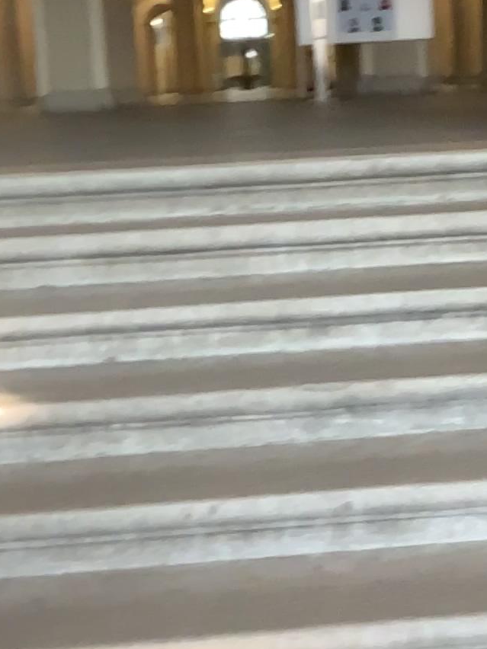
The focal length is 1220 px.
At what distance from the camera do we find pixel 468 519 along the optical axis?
8.28 feet

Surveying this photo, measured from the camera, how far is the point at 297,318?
10.1 feet

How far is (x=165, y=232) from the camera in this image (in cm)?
346

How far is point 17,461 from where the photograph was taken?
275 centimetres

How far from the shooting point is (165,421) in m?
2.80

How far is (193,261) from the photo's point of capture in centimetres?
335

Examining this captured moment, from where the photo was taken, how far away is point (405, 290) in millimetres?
3167

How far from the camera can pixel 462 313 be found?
3.07 m

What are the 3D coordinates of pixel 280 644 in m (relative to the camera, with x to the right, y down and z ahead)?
(0.07, 0.58, 2.29)

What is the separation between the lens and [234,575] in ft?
7.96

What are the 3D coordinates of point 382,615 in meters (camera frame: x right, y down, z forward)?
(0.26, 0.53, 2.28)
